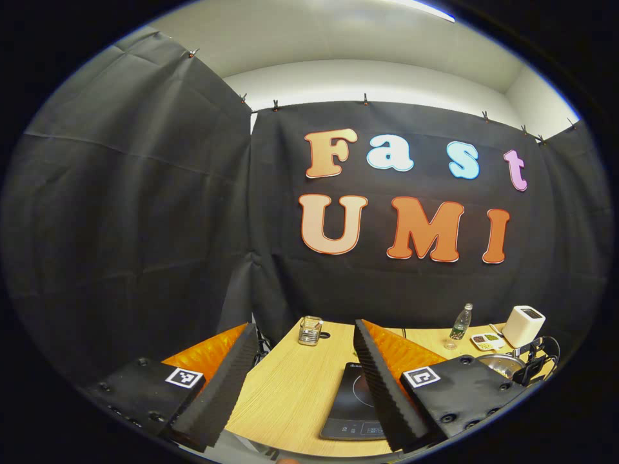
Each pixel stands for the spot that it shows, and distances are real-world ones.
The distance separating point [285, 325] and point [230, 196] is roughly 0.850 m.
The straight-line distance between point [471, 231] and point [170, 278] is 1.246 m.
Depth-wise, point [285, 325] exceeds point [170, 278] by 0.528 m.
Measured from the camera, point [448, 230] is 0.792 m away.
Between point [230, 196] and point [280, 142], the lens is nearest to point [230, 196].
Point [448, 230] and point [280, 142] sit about 1.005 m from each other.
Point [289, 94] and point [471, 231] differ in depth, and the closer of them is point [471, 231].
